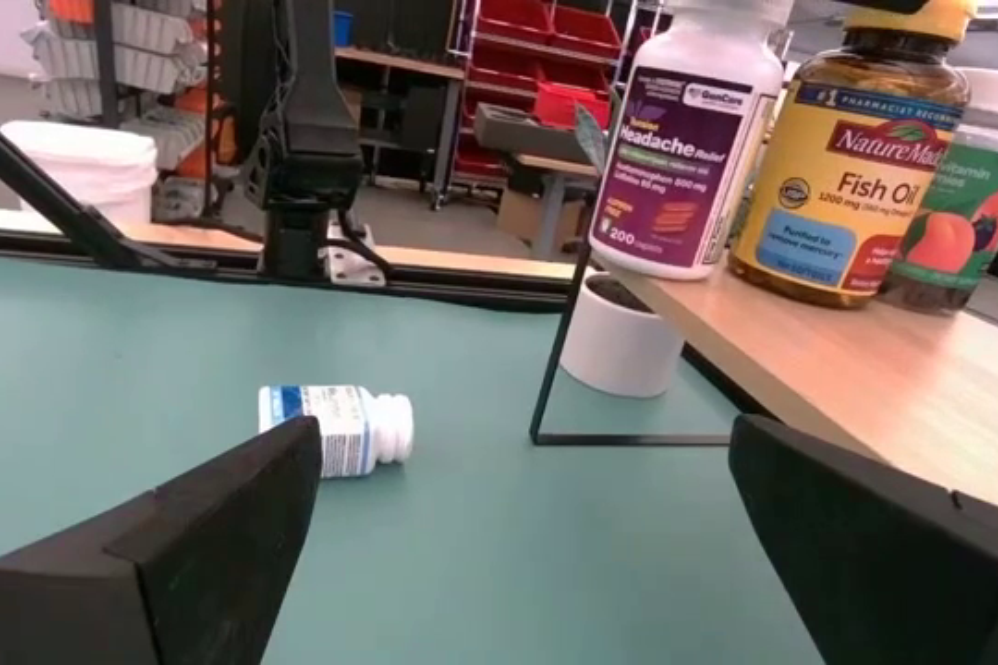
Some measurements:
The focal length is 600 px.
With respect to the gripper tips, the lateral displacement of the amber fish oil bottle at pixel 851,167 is 15.6 centimetres to the right.
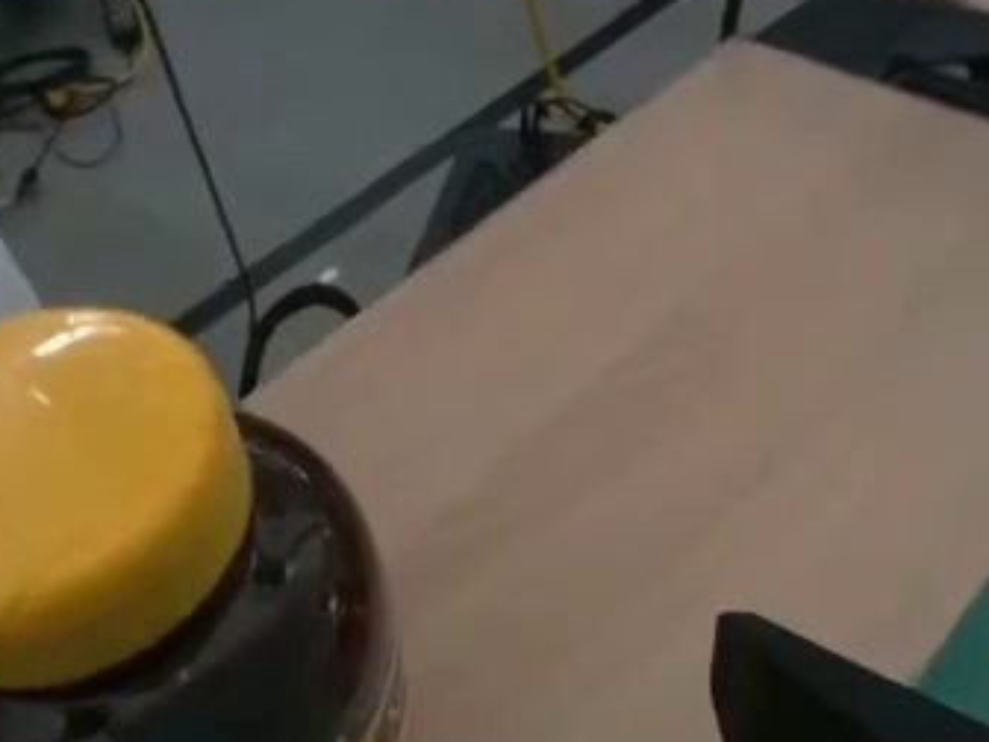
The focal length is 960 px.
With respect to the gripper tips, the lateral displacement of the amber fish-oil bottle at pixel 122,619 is 4.3 centimetres to the left.
